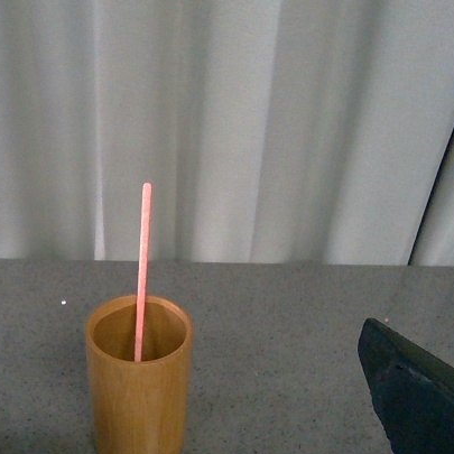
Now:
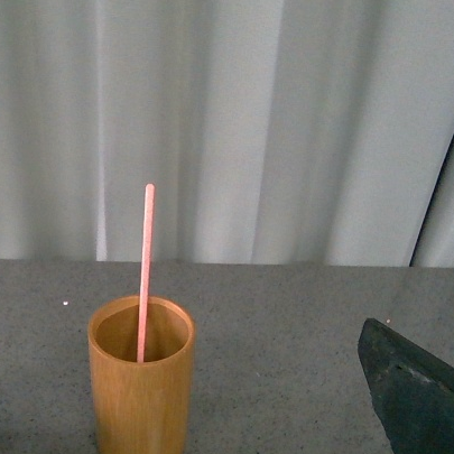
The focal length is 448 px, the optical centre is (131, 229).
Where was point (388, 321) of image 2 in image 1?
[386, 319]
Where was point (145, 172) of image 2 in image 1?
[143, 170]
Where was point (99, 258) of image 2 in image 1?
[97, 257]
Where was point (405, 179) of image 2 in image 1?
[403, 178]
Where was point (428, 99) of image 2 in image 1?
[426, 97]
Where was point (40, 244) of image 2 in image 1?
[39, 244]
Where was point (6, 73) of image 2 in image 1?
[3, 72]
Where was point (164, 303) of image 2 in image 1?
[161, 302]
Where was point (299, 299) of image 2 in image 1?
[298, 298]
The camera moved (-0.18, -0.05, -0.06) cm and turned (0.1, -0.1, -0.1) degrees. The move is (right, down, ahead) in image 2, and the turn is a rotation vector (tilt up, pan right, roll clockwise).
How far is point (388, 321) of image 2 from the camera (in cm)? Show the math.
Same point in image 1: (386, 319)
Lens distortion: small
With the camera's turn undone = (386, 319) rotated by (-0.1, 0.1, 0.1) degrees = (387, 320)
Shift in x = 387 - 388 = -1 px, too small to triangulate
Estimated depth: about 54.0 cm
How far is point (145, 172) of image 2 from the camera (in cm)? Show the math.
Same point in image 1: (143, 170)
Lens distortion: small
With the camera's turn undone = (143, 170) rotated by (-0.1, 0.1, 0.1) degrees = (144, 171)
Shift in x = 144 - 145 = -1 px, too small to triangulate
Estimated depth: about 58.5 cm
